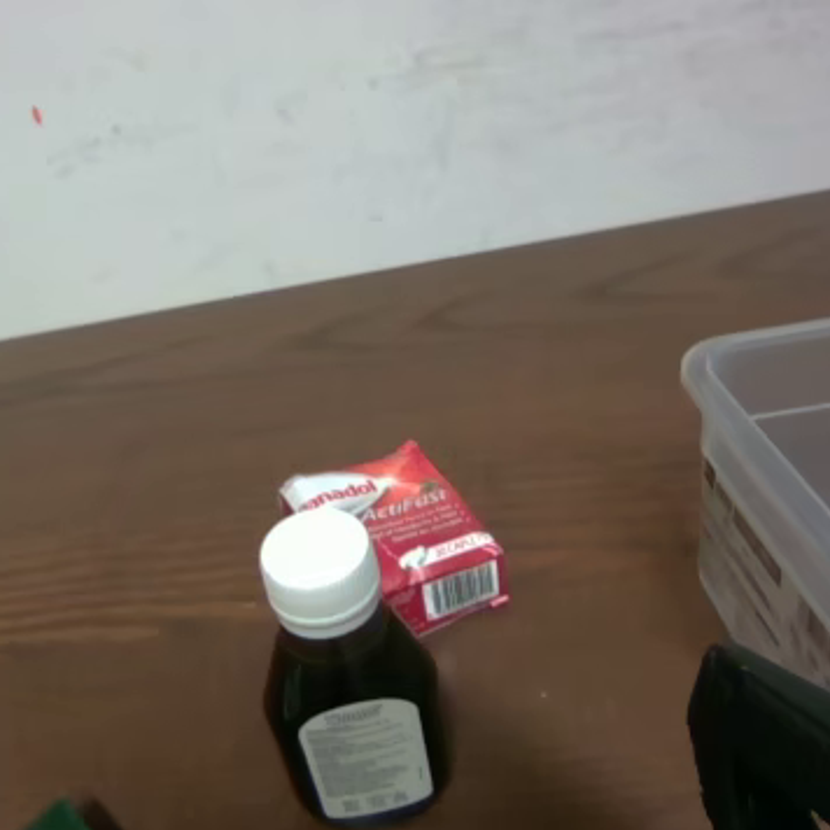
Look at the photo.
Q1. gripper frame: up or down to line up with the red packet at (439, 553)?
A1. down

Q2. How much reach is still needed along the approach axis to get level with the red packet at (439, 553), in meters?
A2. around 0.171 meters

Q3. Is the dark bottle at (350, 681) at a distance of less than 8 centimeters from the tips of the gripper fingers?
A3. no

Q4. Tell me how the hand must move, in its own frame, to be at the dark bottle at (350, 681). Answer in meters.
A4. right by 0.011 meters, down by 0.083 meters and forward by 0.083 meters

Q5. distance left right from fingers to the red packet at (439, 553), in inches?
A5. right by 1.9 inches

